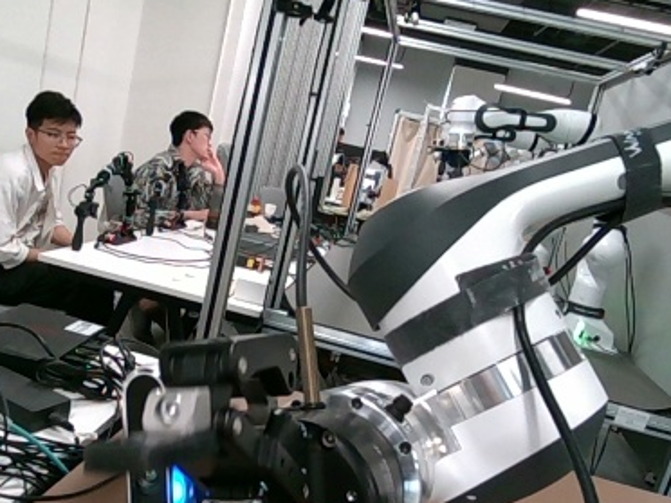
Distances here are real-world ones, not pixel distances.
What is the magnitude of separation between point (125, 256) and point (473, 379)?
2.228m

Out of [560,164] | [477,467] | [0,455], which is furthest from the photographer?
[0,455]

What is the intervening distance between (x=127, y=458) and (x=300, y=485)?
81mm

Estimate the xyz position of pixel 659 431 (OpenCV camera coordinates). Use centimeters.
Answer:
(99.6, 56.1, 220.9)

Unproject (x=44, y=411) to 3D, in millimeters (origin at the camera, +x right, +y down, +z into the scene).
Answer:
(-432, 237, 984)

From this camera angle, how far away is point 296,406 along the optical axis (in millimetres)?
353

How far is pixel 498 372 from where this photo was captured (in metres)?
0.391

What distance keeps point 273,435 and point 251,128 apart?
3.621 feet

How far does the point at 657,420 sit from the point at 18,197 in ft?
7.575

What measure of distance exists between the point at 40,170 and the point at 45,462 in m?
2.007

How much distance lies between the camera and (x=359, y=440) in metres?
0.328

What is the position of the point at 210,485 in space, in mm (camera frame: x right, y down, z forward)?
(-60, 112, 323)

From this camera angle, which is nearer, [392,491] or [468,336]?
[392,491]

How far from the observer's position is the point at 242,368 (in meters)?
0.342

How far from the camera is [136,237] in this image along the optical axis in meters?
2.755

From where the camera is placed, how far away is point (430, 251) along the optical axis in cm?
41.3

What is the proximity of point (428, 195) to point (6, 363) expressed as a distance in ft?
2.937

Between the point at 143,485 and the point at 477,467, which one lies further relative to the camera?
the point at 477,467

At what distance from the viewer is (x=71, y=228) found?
2.620 meters

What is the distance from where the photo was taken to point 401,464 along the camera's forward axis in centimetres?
34.3

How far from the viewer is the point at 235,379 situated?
1.111 feet

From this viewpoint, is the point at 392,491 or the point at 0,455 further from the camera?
the point at 0,455

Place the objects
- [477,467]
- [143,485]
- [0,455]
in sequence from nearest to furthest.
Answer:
1. [143,485]
2. [477,467]
3. [0,455]
